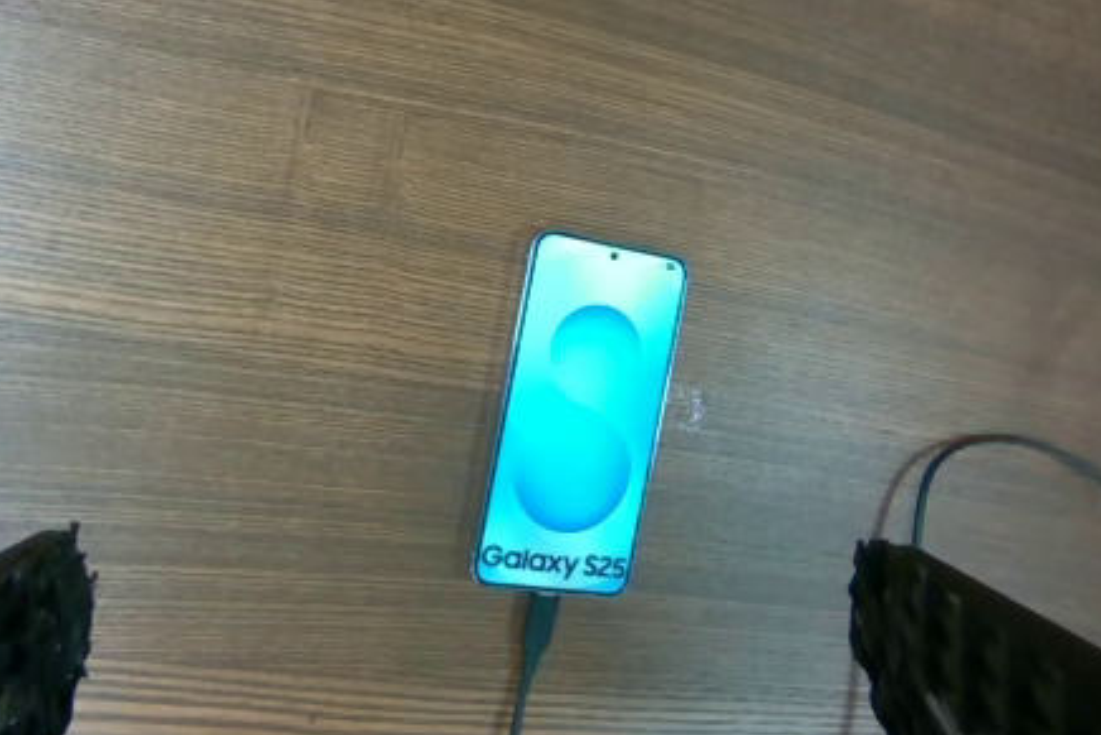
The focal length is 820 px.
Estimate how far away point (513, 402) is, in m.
0.333
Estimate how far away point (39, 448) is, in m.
0.290
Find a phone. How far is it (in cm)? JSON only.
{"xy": [604, 291], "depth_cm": 34.0}
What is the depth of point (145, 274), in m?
0.298
